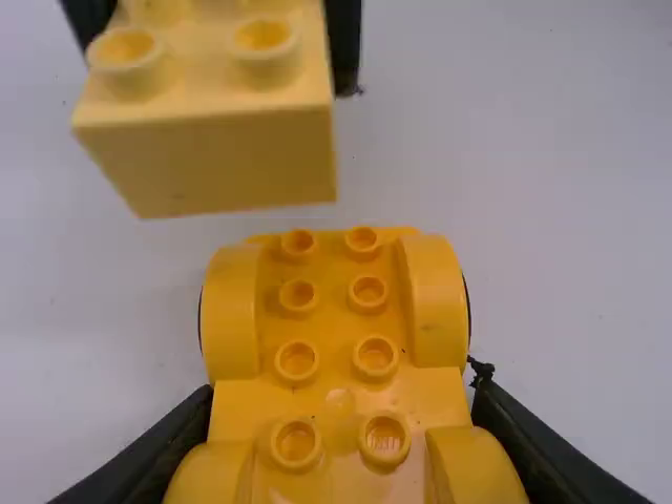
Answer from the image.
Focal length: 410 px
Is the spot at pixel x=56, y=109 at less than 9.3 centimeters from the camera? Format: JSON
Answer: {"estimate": false}
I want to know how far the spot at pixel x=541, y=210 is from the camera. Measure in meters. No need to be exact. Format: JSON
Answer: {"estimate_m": 0.14}
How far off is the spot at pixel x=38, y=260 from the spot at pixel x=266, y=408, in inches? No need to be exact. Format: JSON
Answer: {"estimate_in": 4}
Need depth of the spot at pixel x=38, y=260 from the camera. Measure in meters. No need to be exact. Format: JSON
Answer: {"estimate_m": 0.13}
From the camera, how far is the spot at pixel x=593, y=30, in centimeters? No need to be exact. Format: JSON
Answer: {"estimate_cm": 21}
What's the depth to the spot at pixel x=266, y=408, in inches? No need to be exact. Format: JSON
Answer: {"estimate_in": 3}
